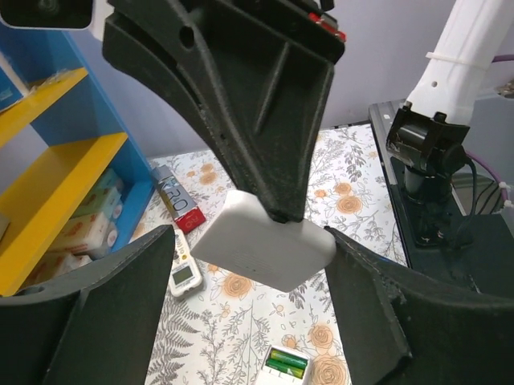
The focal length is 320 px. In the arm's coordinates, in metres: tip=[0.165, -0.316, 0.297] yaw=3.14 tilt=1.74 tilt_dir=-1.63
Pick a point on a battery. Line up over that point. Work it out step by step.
Battery: pixel (286, 358)
Going straight down, the gripper lands at: (247, 233)
Gap right in the image: about -0.030 m (as if seen from straight overhead; perspective puts the point's pixel right of the landing spot)
Gap up in the image: about 0.050 m (as if seen from straight overhead; perspective puts the point's pixel below the landing spot)
Image right, in the arm's axes = (cos(yaw), sin(yaw)) = (cos(3.14), sin(3.14)) = (-1.000, 0.002)
Image up, in the arm's axes = (-sin(yaw), cos(yaw)) = (-0.002, -1.000)
Move = gap right * image right + gap up * image up = -0.030 * (-1.000, 0.002) + 0.050 * (-0.002, -1.000) = (0.030, -0.050) m
Target = tip + move = (0.165, -0.316) + (0.030, -0.050) = (0.195, -0.366) m
Length of the move = sqrt(0.030^2 + (-0.050)^2) = 0.058 m
Lined up already (within 0.02 m)? 0.058 >= 0.02, so no
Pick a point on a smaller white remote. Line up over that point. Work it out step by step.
Smaller white remote: pixel (186, 280)
Going straight down, the gripper lands at: (247, 233)
Gap right in the image: about -0.167 m
Gap up in the image: about 0.173 m (as if seen from straight overhead; perspective puts the point's pixel below the landing spot)
Image right, in the arm's axes = (cos(yaw), sin(yaw)) = (cos(3.14), sin(3.14)) = (-1.000, 0.002)
Image up, in the arm's axes = (-sin(yaw), cos(yaw)) = (-0.002, -1.000)
Move = gap right * image right + gap up * image up = -0.167 * (-1.000, 0.002) + 0.173 * (-0.002, -1.000) = (0.167, -0.173) m
Target = tip + move = (0.165, -0.316) + (0.167, -0.173) = (0.332, -0.489) m
Length of the move = sqrt(0.167^2 + (-0.173)^2) = 0.240 m
Lined up already (within 0.02 m)? 0.240 >= 0.02, so no
